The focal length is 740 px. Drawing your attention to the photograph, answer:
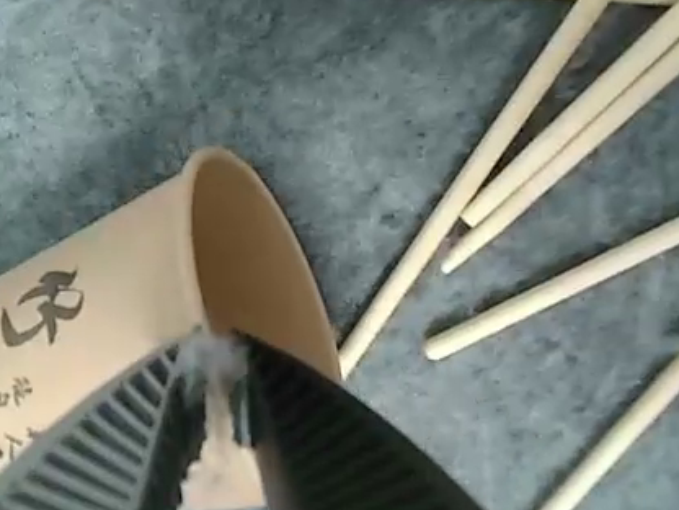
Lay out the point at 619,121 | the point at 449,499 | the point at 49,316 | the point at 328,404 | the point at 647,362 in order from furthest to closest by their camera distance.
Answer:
the point at 647,362 → the point at 619,121 → the point at 49,316 → the point at 328,404 → the point at 449,499

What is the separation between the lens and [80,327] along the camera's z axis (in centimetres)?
13.5

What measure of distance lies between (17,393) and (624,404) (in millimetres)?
150

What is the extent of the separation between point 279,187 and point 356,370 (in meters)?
0.054

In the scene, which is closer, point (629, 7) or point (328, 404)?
point (328, 404)

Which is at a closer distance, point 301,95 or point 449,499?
point 449,499

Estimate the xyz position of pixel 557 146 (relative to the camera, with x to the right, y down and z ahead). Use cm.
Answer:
(4.8, -2.4, 16.9)

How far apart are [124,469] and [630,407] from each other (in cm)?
14.7

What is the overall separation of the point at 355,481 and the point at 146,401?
0.033 meters

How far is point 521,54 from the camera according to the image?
0.567 feet

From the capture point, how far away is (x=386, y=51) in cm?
17.2

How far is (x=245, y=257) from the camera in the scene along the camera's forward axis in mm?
169

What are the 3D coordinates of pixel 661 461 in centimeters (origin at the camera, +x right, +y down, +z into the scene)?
(8.5, 5.4, 20.7)

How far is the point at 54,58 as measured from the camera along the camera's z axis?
0.562 ft

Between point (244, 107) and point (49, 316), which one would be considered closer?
point (49, 316)

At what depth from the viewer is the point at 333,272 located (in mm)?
190

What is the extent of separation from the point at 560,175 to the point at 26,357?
12.3 centimetres

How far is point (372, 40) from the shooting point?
17.1cm

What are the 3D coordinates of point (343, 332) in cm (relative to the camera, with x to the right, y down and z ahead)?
(0.1, 2.0, 19.6)

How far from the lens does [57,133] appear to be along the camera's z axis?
17.7cm

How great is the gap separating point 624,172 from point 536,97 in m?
0.032

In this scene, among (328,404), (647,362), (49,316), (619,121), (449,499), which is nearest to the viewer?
(449,499)

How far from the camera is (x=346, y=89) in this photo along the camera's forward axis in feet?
0.574
